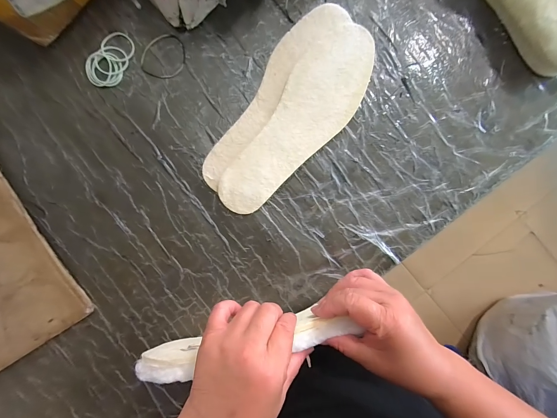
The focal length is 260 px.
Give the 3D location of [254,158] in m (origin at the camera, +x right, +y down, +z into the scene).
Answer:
(-0.032, -0.066, 0.333)

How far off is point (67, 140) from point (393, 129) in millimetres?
446

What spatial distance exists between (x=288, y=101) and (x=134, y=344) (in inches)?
15.50

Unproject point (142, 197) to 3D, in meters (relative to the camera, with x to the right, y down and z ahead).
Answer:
(-0.190, -0.016, 0.358)

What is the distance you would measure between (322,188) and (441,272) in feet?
3.37

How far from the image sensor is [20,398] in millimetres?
367

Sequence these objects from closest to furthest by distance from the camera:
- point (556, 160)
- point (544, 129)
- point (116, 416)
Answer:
point (544, 129)
point (116, 416)
point (556, 160)

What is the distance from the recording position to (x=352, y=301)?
23.4 centimetres

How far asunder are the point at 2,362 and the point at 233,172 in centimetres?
41.6

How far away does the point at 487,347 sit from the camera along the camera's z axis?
0.97 m

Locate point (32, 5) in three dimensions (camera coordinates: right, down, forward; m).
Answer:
(-0.286, -0.236, 0.298)

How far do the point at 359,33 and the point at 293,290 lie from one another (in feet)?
1.12

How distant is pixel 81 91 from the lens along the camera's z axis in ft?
1.16

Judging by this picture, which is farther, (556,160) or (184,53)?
(556,160)

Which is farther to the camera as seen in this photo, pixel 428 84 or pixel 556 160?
pixel 556 160

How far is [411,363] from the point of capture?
22.0cm

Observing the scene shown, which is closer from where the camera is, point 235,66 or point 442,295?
point 235,66

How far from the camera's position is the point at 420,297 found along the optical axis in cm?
112.5

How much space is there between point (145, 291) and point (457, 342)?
1.36 metres

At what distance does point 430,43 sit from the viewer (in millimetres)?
328

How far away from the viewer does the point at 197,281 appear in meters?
0.35

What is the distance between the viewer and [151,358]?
0.944ft

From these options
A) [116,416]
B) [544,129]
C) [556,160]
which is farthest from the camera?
[556,160]
